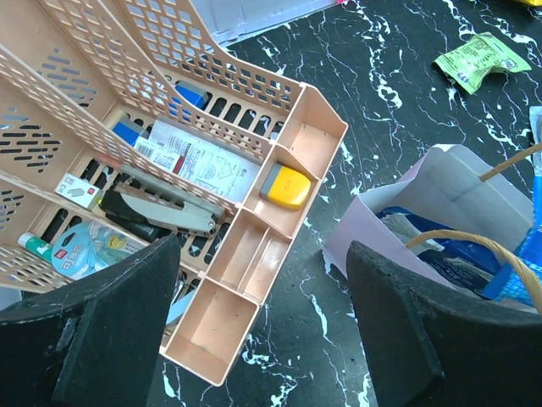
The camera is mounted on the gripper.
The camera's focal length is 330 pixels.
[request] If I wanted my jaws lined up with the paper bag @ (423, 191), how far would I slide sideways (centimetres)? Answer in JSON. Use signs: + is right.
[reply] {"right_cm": 13.4}
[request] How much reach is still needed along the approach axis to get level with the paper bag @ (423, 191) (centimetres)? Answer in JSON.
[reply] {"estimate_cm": 10.6}
